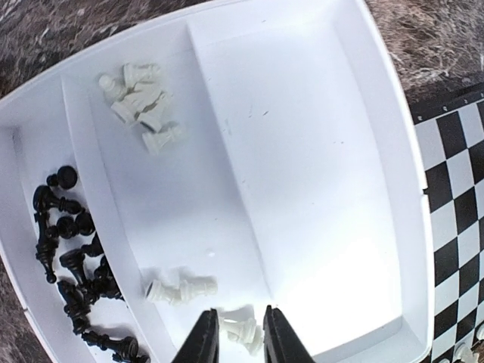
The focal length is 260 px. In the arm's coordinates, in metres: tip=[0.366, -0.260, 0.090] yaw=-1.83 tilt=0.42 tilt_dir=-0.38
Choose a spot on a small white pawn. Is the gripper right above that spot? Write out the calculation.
Small white pawn: at (134, 73)
Spot straight below the gripper: (235, 267)
Error right in the picture ≈ -0.059 m
Error up in the picture ≈ 0.122 m
Picture right, in the arm's axes = (cos(yaw), sin(yaw)) = (cos(-1.83), sin(-1.83)) = (-0.256, -0.967)
Picture up, in the arm's axes = (-sin(yaw), cos(yaw)) = (0.967, -0.256)
Move = error right * picture right + error up * picture up = -0.059 * (-0.256, -0.967) + 0.122 * (0.967, -0.256) = (0.133, 0.026) m
Goal = tip + move = (0.366, -0.260) + (0.133, 0.026) = (0.499, -0.234) m
Distance to move = sqrt(0.133^2 + 0.026^2) = 0.136 m
Lined up (within 0.02 m)? 0.136 >= 0.02, so no
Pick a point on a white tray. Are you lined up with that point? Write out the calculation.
White tray: at (295, 178)
Spot straight below the gripper: (235, 267)
Error right in the picture ≈ 0.038 m
Error up in the picture ≈ 0.056 m
Picture right, in the arm's axes = (cos(yaw), sin(yaw)) = (cos(-1.83), sin(-1.83)) = (-0.256, -0.967)
Picture up, in the arm's axes = (-sin(yaw), cos(yaw)) = (0.967, -0.256)
Move = error right * picture right + error up * picture up = 0.038 * (-0.256, -0.967) + 0.056 * (0.967, -0.256) = (0.044, -0.051) m
Goal = tip + move = (0.366, -0.260) + (0.044, -0.051) = (0.410, -0.311) m
Distance to move = sqrt(0.044^2 + (-0.051)^2) = 0.067 m
Lined up (within 0.02 m)? 0.067 >= 0.02, so no
